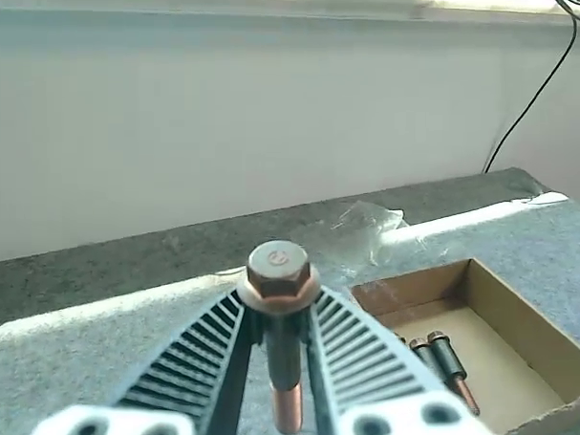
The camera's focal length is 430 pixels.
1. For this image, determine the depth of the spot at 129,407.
Approximately 83 mm
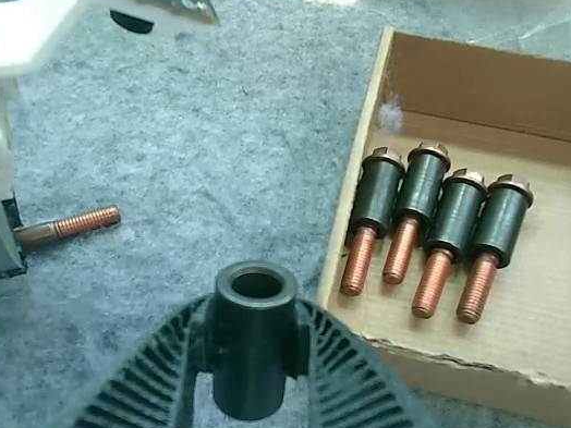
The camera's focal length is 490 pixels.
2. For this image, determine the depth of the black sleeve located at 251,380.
Approximately 118 mm
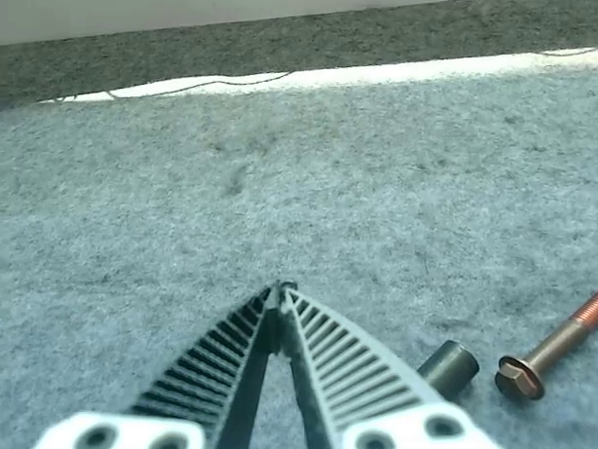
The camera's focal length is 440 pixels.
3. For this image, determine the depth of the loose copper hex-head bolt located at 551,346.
Approximately 188 mm
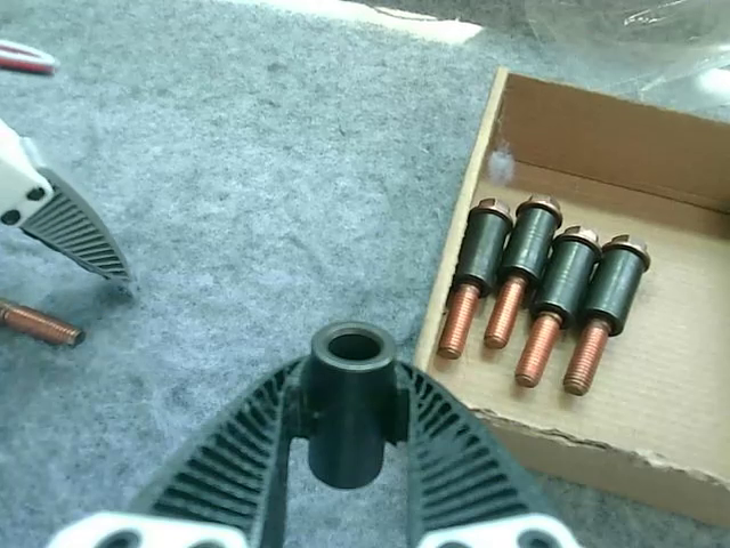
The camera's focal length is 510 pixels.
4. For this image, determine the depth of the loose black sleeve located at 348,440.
Approximately 112 mm
